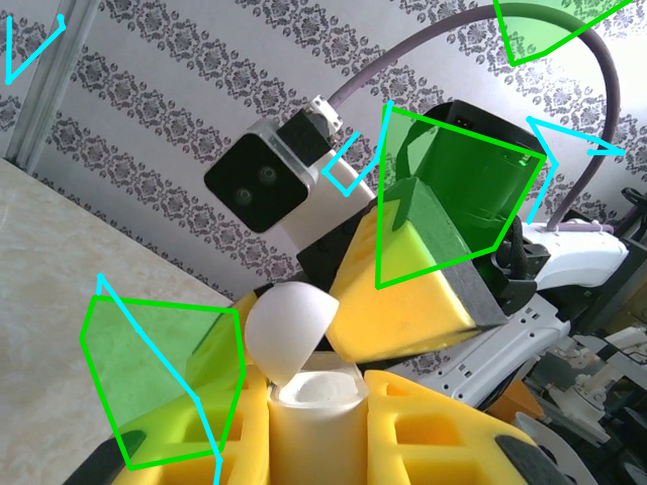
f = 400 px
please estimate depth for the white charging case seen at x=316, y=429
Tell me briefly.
Maybe 7.0 centimeters.
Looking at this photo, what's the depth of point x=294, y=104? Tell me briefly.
70.0 centimeters from the camera.
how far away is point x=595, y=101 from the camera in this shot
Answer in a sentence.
The depth is 65.5 centimeters.
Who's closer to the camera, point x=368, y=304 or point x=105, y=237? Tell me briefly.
Going with point x=368, y=304.
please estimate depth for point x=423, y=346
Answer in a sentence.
The camera is 11.2 centimeters from point x=423, y=346.
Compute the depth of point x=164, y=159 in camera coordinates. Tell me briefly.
Roughly 75.0 centimeters from the viewpoint.
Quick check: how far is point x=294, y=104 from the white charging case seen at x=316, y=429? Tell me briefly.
69.2 centimeters
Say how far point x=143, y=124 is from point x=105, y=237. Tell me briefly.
Straight line: 22.2 centimeters.
